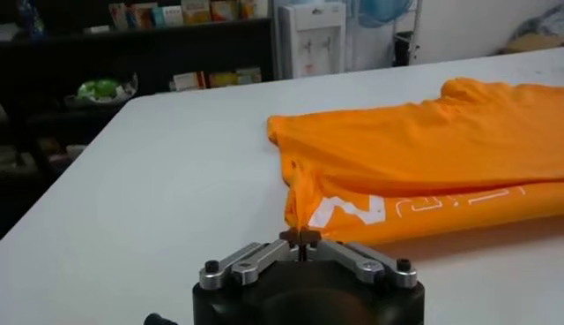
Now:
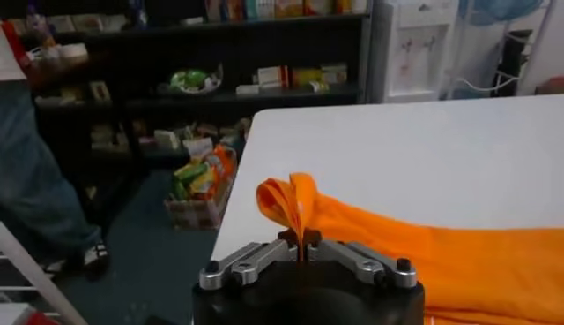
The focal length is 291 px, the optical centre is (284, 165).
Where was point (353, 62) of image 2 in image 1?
[266, 65]
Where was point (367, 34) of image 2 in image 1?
[275, 37]
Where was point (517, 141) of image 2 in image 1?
[342, 101]
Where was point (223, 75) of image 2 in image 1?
[138, 84]
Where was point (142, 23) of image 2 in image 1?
[37, 31]
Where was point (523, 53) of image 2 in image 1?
[408, 50]
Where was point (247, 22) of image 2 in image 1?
[156, 29]
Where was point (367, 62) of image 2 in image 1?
[278, 64]
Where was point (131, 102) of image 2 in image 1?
[34, 117]
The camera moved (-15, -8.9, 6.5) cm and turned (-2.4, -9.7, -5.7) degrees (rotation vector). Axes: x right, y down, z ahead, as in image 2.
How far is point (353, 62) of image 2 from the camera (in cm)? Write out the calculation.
Match in image 1: (266, 65)
Lens distortion: small
With the camera's turn undone = (266, 65) rotated by (2.4, 9.7, 5.7) degrees = (326, 52)
Parallax in x = 326 - 353 = -27 px
Pixels from centre = 326 - 284 = 42 px
Depth = (focal length * move right - pixels from centre * move ahead) / parallax = (291 * (-15) - 42 * 6.5) / (-27) = (-4365 - 273) / (-27) = -4638 / (-27) = 171.8 cm
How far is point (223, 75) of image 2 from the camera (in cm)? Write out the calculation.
Match in image 1: (138, 84)
Lens distortion: small
With the camera's turn undone = (138, 84) rotated by (2.4, 9.7, 5.7) degrees = (202, 65)
Parallax in x = 202 - 223 = -21 px
Pixels from centre = 202 - 284 = -82 px
Depth = (focal length * move right - pixels from centre * move ahead) / parallax = (291 * (-15) - (-82) * 6.5) / (-21) = (-4365 - (-533)) / (-21) = -3832 / (-21) = 182.5 cm
